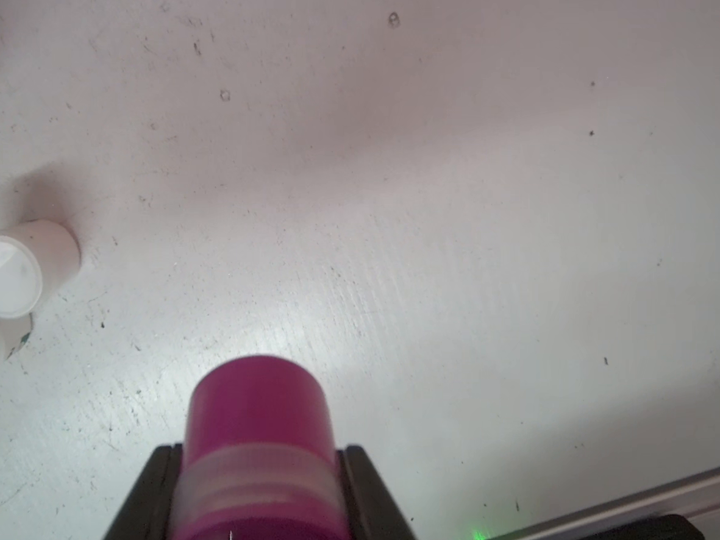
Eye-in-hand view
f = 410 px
Judging by depth only, is the counter at (461,189) nearer to the viewer than the held magenta can at (257,410)?
Answer: No.
whats closer to the camera the spot at (601,106) or the spot at (216,181)
Answer: spot at (216,181)
what depth is the spot at (287,132) at
Measure in millimeters. Leave out the unit.
Answer: 177
